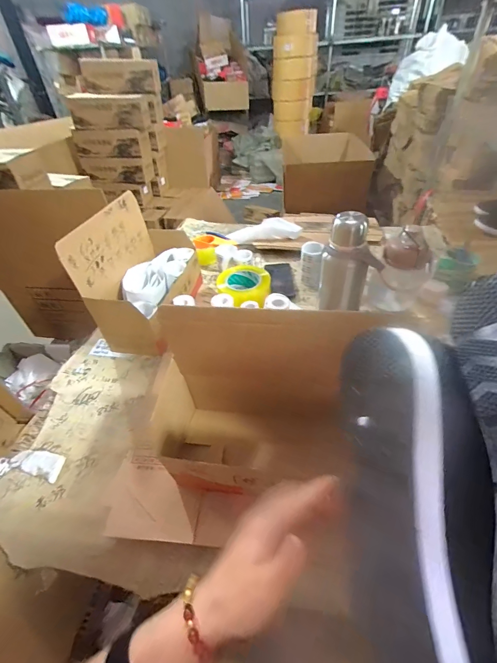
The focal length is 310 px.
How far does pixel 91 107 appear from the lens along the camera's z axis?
1389 mm

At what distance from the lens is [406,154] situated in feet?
7.045

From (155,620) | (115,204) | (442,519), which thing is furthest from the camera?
(115,204)

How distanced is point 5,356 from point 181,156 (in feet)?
4.372

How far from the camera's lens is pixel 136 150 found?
4.713 ft

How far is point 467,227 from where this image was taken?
3.312 feet

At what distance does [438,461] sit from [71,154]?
1.903m

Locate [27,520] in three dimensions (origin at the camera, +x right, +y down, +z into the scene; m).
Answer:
(-0.339, 0.289, 0.471)

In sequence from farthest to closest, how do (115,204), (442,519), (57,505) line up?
(115,204) → (57,505) → (442,519)

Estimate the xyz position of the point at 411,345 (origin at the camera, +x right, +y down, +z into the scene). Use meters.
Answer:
(0.098, 0.009, 0.185)

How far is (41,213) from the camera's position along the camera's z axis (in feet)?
3.623

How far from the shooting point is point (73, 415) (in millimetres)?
586

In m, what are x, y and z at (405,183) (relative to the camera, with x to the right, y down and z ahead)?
(1.162, -1.089, 2.265)

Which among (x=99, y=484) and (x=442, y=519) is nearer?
(x=442, y=519)

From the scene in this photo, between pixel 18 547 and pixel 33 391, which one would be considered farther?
pixel 33 391

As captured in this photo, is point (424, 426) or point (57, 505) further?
point (57, 505)

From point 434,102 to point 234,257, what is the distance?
1.947m

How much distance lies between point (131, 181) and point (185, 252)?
0.914 metres

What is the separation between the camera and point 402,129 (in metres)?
2.203

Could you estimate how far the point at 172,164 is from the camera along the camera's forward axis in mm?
1703

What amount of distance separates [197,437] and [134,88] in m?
1.731

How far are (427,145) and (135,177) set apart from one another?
182.3 centimetres

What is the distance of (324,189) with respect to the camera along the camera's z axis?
2161 mm
